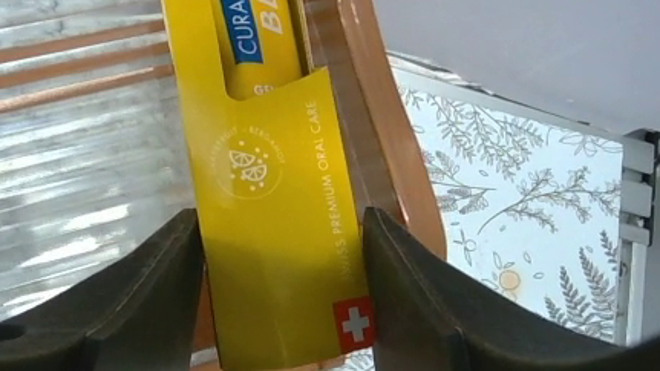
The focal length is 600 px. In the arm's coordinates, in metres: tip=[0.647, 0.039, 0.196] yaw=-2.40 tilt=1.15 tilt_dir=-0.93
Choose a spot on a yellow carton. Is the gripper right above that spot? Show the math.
Yellow carton: pixel (279, 229)
Spot straight below the gripper: (282, 222)
Error right in the picture ≈ -0.005 m
Error up in the picture ≈ -0.005 m
Picture right, in the arm's axes = (cos(yaw), sin(yaw)) = (cos(-2.40), sin(-2.40)) = (-0.737, -0.675)
Picture up, in the arm's axes = (-sin(yaw), cos(yaw)) = (0.675, -0.737)
Move = error right · picture right + error up · picture up = -0.005 · (-0.737, -0.675) + (-0.005) · (0.675, -0.737) = (0.000, 0.007) m
New position = tip + move = (0.647, 0.039) + (0.000, 0.007) = (0.647, 0.046) m
Distance to move = √(0.000² + 0.007²) = 0.007 m
Lined up (within 0.02 m)? 0.007 < 0.02, so yes
